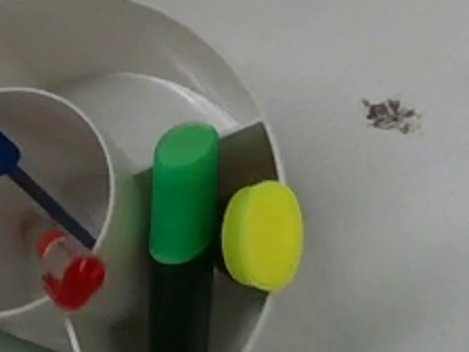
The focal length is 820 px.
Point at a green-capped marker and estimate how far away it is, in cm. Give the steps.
Position in the image: (185, 179)
Endpoints: (151, 278), (212, 278)
Size in the image = 212 - 151 = 61 px
Actual size ~ 1.7 cm
Distance = focal length * actual size / size in the image = 820 * 1.7 / 61 = 22.9 cm
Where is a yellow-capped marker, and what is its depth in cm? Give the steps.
Position in the image: (262, 216)
Endpoints: (262, 183), (262, 290)
Size in the image = 290 - 183 = 107 px
Actual size ~ 2.6 cm
Distance = focal length * actual size / size in the image = 820 * 2.6 / 107 = 19.9 cm
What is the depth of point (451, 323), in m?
0.305
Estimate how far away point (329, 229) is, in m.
0.322
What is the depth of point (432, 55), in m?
0.340
